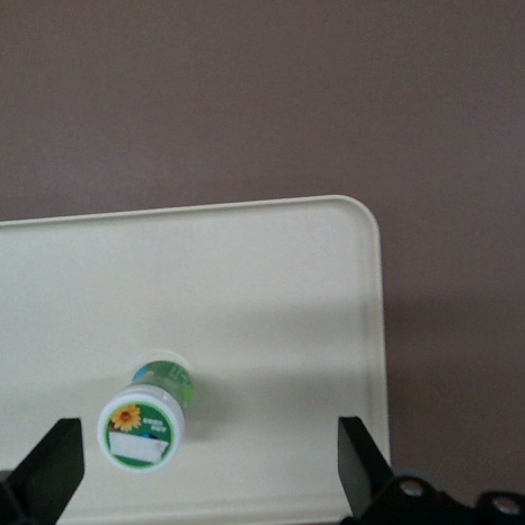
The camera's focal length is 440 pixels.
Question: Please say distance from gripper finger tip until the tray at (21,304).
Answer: 10.3 in

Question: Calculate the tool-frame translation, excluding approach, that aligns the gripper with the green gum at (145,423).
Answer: 2.0 in to the left / 2.3 in down

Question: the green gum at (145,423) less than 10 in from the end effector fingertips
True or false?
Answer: True

